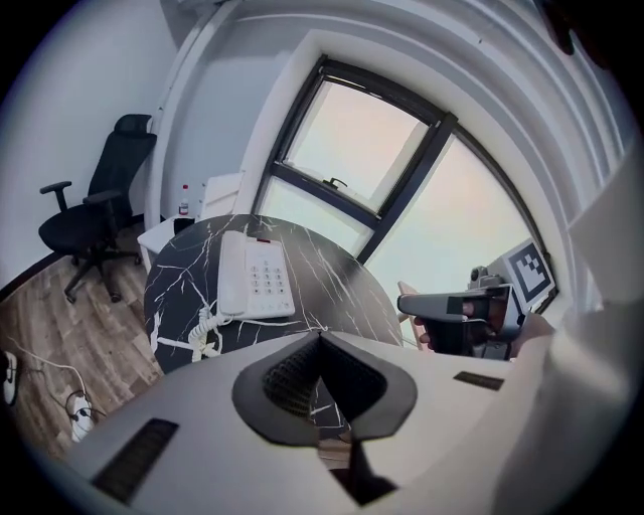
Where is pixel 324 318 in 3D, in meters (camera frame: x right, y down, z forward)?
(0.010, 0.156, 0.377)

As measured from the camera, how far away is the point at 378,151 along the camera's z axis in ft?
2.760

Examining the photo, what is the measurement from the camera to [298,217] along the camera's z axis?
112.9 cm

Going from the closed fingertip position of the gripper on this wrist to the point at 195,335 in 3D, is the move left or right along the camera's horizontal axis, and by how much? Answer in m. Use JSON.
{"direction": "left", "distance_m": 0.193}

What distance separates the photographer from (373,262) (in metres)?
1.149

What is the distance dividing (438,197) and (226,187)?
1264 millimetres

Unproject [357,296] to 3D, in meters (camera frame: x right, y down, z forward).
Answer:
(0.131, 0.136, 0.522)

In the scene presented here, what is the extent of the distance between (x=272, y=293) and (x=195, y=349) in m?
0.181

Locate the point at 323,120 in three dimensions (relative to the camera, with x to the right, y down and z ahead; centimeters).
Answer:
(1.9, -95.1, 83.1)

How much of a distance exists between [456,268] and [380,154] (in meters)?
1.051

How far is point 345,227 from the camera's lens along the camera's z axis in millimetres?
1073

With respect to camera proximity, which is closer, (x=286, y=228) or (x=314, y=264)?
(x=314, y=264)

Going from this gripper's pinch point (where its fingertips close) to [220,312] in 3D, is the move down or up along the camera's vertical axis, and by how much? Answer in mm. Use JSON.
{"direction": "down", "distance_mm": 40}

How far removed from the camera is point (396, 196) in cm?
85.6

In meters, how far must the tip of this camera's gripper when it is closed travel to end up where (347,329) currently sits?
0.310

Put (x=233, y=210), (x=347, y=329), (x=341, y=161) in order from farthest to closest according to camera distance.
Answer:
(x=341, y=161) > (x=233, y=210) > (x=347, y=329)

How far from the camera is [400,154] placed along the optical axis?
81.2 centimetres

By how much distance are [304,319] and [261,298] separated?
0.380 ft

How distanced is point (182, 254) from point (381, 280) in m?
1.245

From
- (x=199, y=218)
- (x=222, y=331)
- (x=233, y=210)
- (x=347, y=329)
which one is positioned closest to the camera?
(x=222, y=331)

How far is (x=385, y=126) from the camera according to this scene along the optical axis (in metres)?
0.758

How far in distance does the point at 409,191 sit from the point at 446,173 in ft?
1.151

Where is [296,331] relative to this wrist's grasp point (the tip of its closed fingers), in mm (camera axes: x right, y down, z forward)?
(-61, 105, 197)

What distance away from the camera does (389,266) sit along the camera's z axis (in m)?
1.129

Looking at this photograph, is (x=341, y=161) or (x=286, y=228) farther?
(x=341, y=161)

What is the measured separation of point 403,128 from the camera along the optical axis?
73.4 cm
